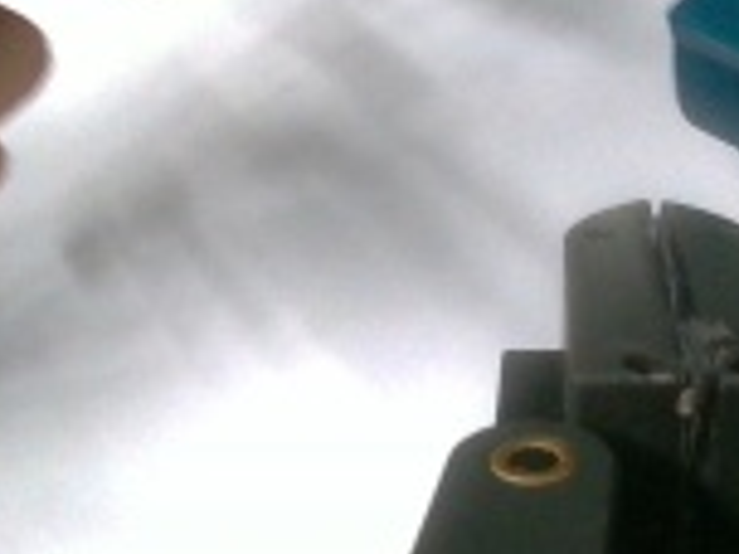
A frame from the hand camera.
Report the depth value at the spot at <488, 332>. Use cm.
21.4 centimetres.

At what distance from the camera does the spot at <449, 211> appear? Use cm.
24.0 centimetres.

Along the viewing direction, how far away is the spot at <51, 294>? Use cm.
30.3 centimetres.

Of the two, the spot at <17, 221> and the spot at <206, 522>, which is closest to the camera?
The spot at <206, 522>.

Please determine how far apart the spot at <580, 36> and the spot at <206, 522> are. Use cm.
13.9 centimetres.

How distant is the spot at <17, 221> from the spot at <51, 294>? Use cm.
4.1 centimetres.

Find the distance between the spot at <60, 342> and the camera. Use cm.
28.7 centimetres.

